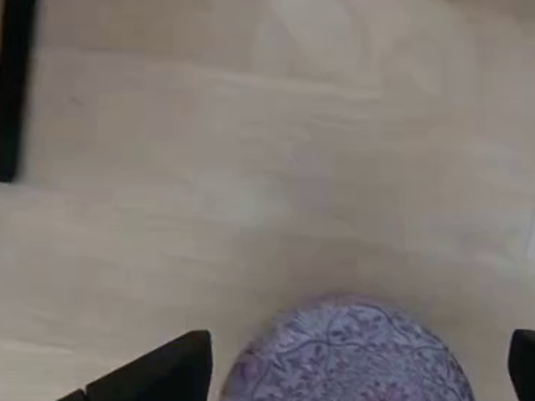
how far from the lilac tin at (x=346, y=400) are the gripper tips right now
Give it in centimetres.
1.6 centimetres.
